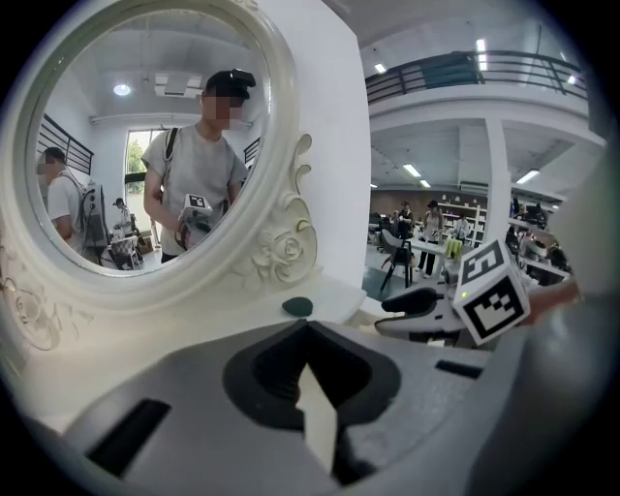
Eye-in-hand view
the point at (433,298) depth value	16.5cm
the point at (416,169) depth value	335.7cm
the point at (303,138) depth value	24.1cm
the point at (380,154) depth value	309.2cm
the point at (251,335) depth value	7.2cm
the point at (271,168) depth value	21.8cm
